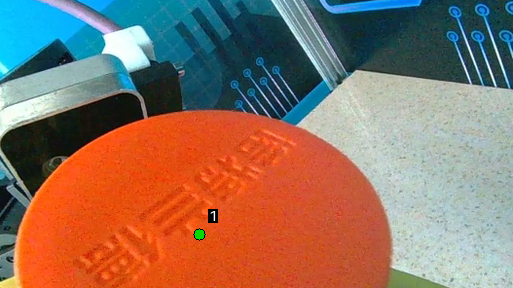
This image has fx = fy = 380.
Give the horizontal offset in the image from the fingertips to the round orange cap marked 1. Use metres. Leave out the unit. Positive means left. 0.003
